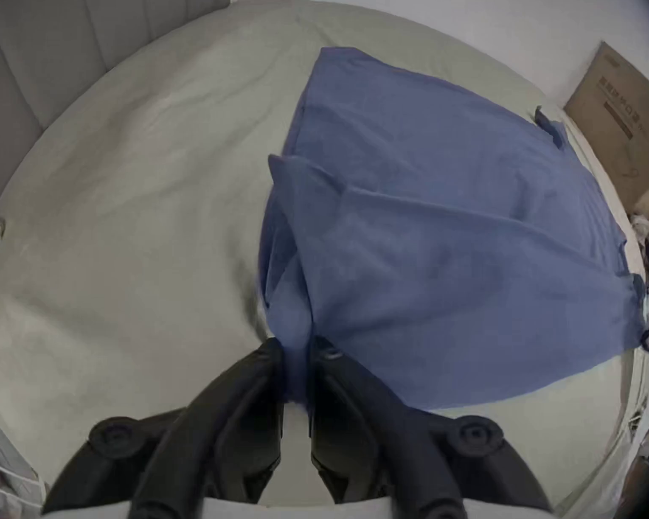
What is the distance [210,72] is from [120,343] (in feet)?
0.943

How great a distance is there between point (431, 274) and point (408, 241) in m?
0.028

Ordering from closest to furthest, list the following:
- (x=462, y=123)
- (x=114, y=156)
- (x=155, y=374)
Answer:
1. (x=155, y=374)
2. (x=114, y=156)
3. (x=462, y=123)

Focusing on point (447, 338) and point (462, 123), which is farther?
point (462, 123)

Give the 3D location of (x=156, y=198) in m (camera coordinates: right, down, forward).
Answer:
(-0.112, -0.040, 0.132)

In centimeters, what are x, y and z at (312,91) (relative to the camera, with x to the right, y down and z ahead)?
(-0.8, -16.4, 19.8)

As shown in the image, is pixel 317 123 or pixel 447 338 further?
pixel 317 123

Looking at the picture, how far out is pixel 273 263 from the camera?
133 millimetres

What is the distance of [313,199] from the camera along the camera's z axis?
0.150m

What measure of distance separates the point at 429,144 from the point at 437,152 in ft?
0.033

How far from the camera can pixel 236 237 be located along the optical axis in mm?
130

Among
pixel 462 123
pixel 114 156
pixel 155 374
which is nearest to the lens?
pixel 155 374

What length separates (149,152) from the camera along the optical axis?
5.73 inches

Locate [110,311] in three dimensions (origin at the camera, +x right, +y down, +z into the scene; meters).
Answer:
(-0.122, 0.033, 0.100)

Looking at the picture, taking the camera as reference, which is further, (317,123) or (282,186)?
(317,123)

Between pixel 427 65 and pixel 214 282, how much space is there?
1.448ft

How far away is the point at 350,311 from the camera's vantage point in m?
0.145

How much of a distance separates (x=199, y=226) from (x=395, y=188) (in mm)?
135

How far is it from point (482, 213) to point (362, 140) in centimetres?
11.6

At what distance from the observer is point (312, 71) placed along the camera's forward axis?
21.7 centimetres

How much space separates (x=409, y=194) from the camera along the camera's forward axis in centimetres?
16.6

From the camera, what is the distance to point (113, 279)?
0.107 m

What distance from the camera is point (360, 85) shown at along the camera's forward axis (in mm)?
213
